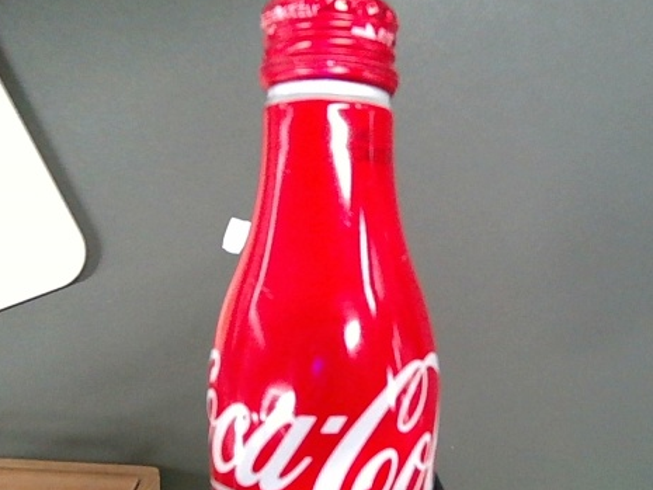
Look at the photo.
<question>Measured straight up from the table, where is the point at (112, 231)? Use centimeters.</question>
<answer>0.0 centimeters.</answer>
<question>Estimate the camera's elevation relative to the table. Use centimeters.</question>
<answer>46.9 centimeters.</answer>
